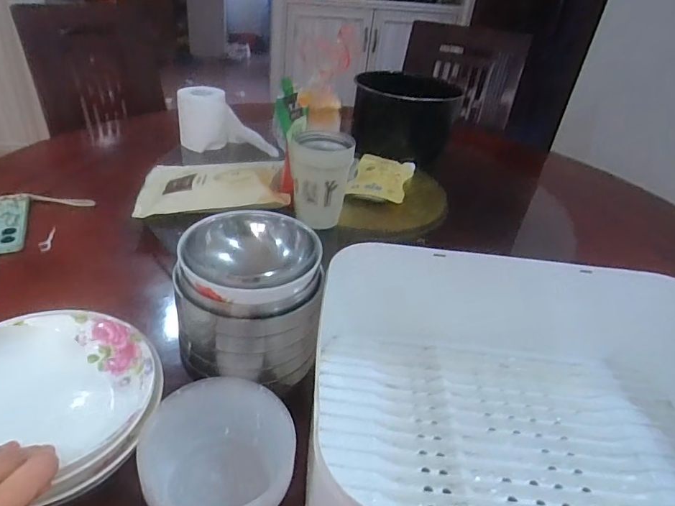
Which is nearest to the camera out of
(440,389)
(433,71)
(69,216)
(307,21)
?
(440,389)

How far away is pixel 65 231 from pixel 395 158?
643mm

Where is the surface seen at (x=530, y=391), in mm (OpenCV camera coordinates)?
(205, 148, 508)

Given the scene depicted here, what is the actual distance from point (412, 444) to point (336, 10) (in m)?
2.27

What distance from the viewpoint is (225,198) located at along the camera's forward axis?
0.71 metres

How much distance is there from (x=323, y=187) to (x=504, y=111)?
0.97 metres

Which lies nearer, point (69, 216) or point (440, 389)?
point (440, 389)

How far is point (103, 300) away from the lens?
0.58m

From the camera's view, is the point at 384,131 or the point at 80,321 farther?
the point at 384,131

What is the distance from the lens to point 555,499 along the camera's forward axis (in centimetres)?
41.3

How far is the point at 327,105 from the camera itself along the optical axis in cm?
90.4

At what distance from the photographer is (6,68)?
2.24m

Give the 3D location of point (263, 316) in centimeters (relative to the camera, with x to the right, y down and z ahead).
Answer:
(-6.7, 5.7, 40.7)

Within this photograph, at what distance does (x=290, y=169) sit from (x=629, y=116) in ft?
3.67

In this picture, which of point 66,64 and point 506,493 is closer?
point 506,493

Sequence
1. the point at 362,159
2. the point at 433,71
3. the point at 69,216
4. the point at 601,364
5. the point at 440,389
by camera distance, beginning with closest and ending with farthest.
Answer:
the point at 440,389
the point at 601,364
the point at 69,216
the point at 362,159
the point at 433,71

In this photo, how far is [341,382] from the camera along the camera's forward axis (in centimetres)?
47.4

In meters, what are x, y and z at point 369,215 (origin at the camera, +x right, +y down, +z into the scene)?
(0.053, -0.063, 0.779)

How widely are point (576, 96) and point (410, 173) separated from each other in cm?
109.1

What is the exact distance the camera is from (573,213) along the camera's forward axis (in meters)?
0.94

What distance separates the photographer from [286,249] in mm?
425

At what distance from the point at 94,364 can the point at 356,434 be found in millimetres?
250

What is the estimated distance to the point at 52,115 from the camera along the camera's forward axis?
1220mm
